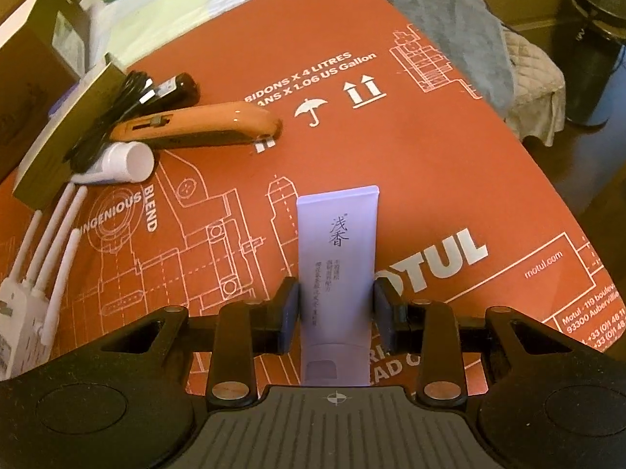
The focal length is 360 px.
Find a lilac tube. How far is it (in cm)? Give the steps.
Pixel: (337, 276)
Endpoints: (299, 286), (371, 286)
Size in the image = 371 - 299 = 72 px
Real size ≈ 2.6 cm
Depth = focal length * real size / size in the image = 360 * 2.6 / 72 = 13.0 cm
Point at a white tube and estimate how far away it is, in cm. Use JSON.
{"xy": [120, 160], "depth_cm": 21.5}
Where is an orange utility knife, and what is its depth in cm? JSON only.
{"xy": [202, 124], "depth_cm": 20.8}
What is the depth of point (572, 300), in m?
0.15
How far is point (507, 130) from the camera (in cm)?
19.7
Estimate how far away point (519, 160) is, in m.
0.19
